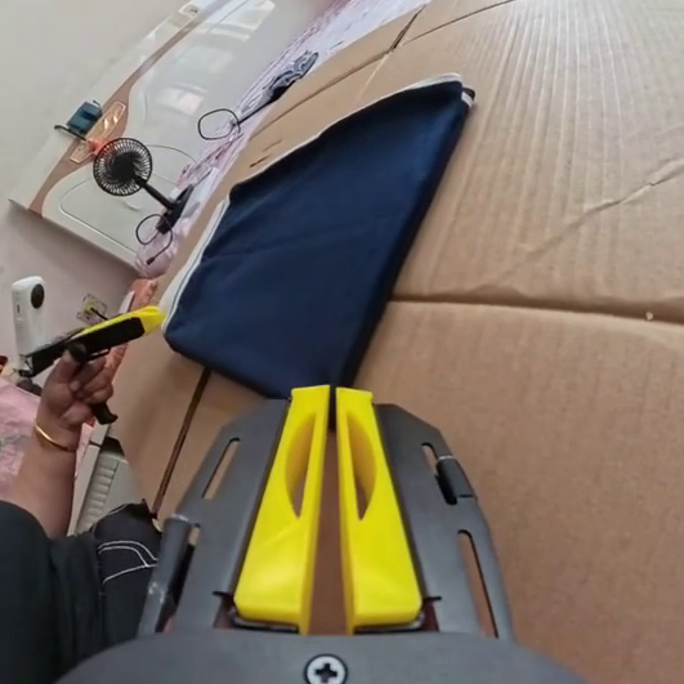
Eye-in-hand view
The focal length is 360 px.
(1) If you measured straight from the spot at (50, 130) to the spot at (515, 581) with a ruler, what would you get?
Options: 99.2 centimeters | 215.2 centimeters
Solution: 215.2 centimeters
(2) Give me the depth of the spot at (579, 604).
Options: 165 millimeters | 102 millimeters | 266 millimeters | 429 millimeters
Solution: 102 millimeters
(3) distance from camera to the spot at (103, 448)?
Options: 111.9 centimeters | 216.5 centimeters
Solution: 111.9 centimeters
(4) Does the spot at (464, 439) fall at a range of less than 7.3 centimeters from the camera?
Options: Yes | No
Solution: No
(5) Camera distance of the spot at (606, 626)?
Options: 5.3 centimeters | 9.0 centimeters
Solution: 9.0 centimeters
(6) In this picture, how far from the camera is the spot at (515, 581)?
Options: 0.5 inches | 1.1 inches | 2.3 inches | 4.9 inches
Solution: 4.9 inches
